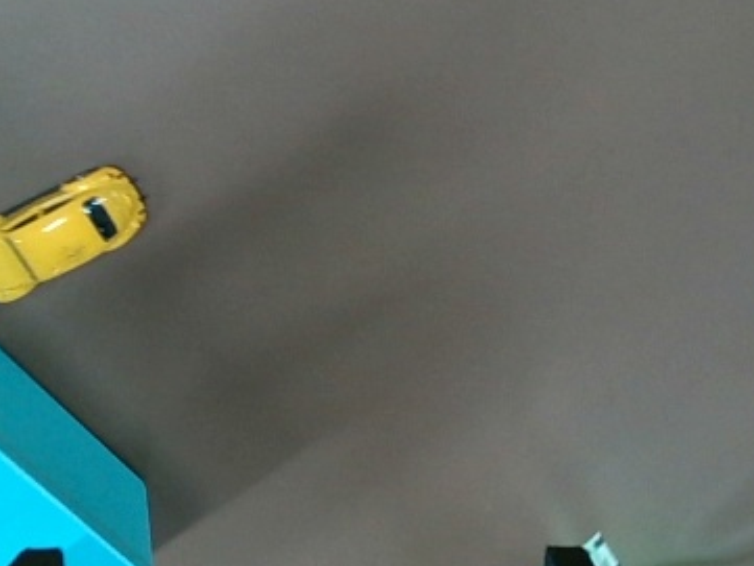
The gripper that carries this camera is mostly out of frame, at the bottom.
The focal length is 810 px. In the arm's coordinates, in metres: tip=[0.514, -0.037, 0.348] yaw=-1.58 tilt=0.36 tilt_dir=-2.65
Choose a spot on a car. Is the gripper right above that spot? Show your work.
Car: at (80, 220)
Where the gripper would land: (234, 138)
Gap right in the picture ≈ -0.089 m
Gap up in the picture ≈ -0.034 m
Picture right, in the arm's axes = (cos(yaw), sin(yaw)) = (cos(-1.58), sin(-1.58)) = (-0.009, -1.000)
Picture up, in the arm's axes = (-sin(yaw), cos(yaw)) = (1.000, -0.009)
Move = gap right × picture right + gap up × picture up = -0.089 × (-0.009, -1.000) + (-0.034) × (1.000, -0.009) = (-0.033, 0.089) m
Goal = tip + move = (0.514, -0.037) + (-0.033, 0.089) = (0.481, 0.052) m
Distance to move = √((-0.033)² + 0.089²) = 0.095 m
Lined up (within 0.02 m)? 0.095 ≥ 0.02, so no
